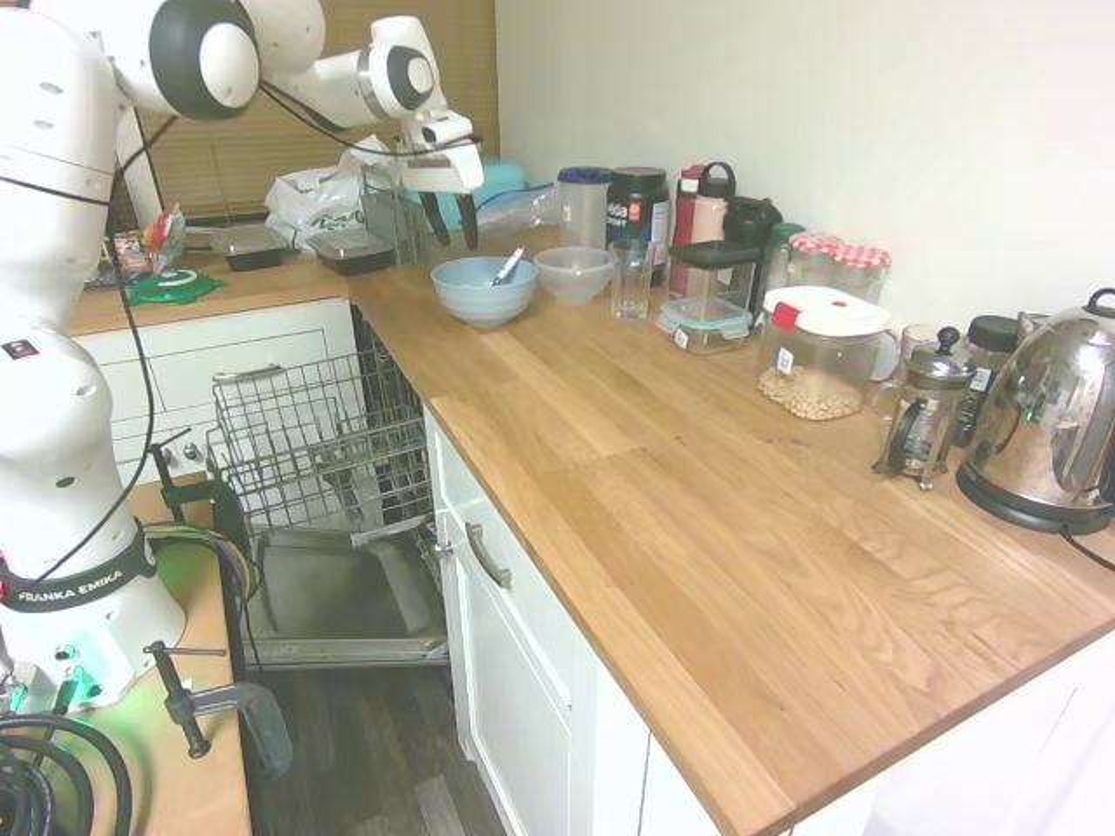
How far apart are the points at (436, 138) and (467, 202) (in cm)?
11.3
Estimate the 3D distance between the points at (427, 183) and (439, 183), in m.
0.038
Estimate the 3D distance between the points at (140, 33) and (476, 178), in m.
0.532
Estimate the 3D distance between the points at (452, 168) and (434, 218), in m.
0.141
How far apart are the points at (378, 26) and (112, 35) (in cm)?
47.3
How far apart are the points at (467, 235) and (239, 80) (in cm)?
53.1
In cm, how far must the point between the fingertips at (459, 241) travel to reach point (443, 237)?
4.0
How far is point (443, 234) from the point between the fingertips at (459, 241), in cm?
4.1
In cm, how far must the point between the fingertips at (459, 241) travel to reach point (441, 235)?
4.1
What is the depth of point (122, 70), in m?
0.597
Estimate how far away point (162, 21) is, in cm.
57.0
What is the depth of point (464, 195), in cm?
108.9
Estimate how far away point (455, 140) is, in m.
1.039
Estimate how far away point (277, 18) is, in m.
0.707
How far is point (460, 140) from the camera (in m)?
1.039
